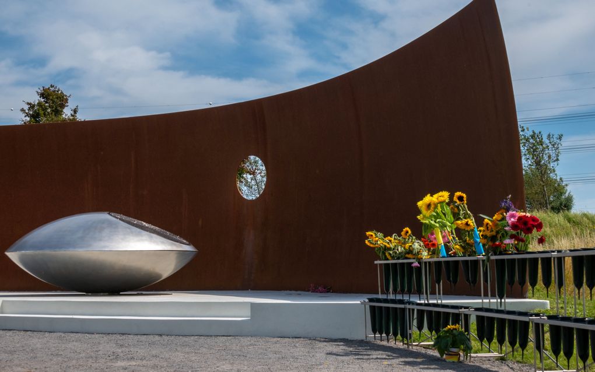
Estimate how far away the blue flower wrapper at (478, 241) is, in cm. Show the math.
Endpoints: (473, 227), (482, 255)
Actual size: about 28.8 cm
Apparent size = sqrt((482 - 473)^2 + (255 - 227)^2) = 29 px
Focal length: about 650 px
Distance from the camera = focal length * actual size / apparent size = 650 * 28.8 / 29 = 645.5 cm
